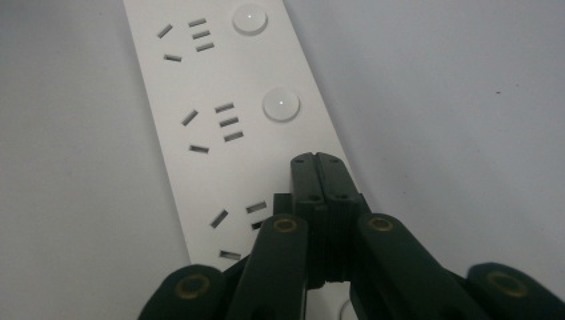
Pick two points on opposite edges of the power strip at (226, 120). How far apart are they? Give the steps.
True span ~ 6.7 cm
Edges: (159, 138), (320, 96)
Span in the image = sqrt((320 - 159)**2 + (138 - 96)**2) = 166 px
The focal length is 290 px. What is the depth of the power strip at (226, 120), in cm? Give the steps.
Depth = focal length * true span / span in the image = 290 * 6.7 / 166 = 11.7 cm
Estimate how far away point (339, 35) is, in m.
0.16
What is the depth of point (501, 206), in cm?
14.0
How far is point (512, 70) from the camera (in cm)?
15.8
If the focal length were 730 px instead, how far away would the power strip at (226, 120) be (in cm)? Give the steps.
Depth = focal length * true span / span in the image = 730 * 6.7 / 166 = 29.5 cm
